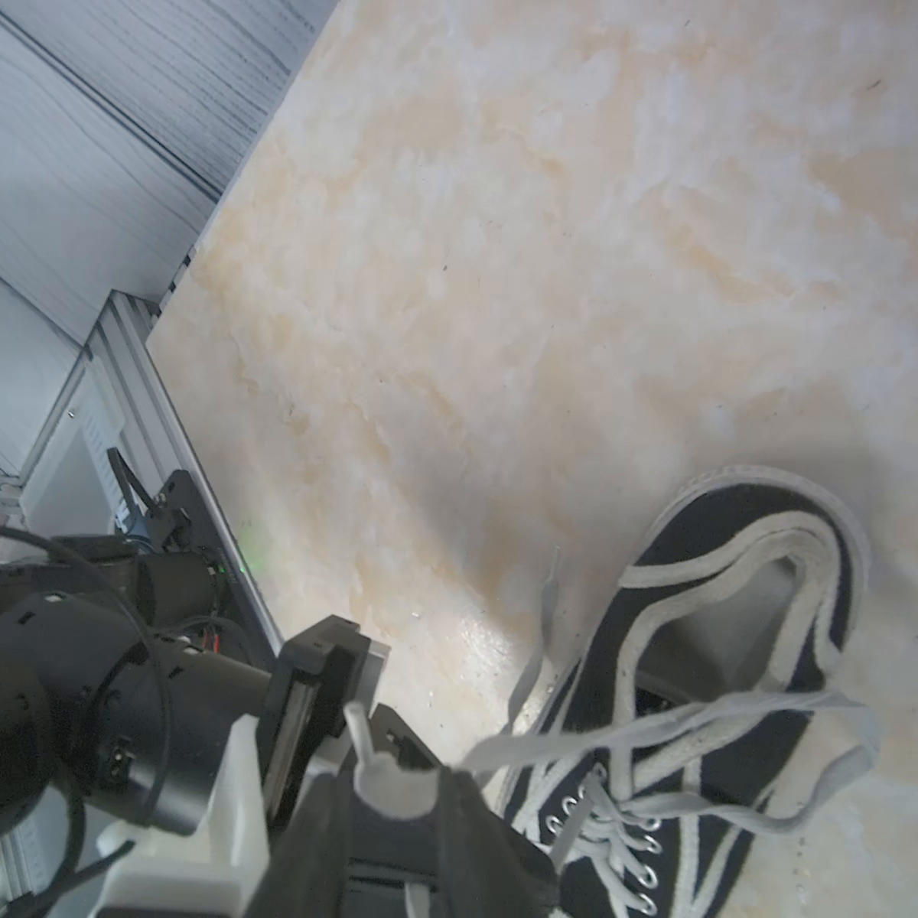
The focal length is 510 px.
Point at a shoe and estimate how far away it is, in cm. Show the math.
Position in the image: (651, 756)
Opposite edges: (599, 623), (822, 802)
Apparent span = √((822 − 599)² + (802 − 623)²) = 286 px
True span ≈ 11.3 cm
Distance from the camera = focal length × true span ÷ apparent span = 510 × 11.3 ÷ 286 = 20.2 cm
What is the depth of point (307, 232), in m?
0.382
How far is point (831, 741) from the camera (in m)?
0.210
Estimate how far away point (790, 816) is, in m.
0.196
